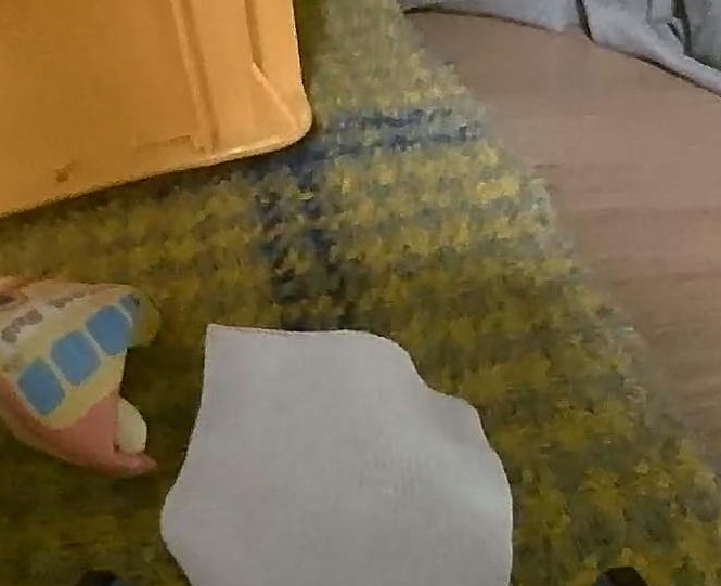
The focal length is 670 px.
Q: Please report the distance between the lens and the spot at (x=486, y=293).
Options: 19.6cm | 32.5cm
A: 19.6cm
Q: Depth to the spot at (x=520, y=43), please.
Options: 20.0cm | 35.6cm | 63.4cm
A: 35.6cm
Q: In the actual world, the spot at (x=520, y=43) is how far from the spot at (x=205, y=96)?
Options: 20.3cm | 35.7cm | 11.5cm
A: 20.3cm
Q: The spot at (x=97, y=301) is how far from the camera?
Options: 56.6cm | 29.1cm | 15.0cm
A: 15.0cm
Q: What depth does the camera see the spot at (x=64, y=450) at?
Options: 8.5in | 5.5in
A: 5.5in
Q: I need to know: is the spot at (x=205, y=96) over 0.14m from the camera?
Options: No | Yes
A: Yes
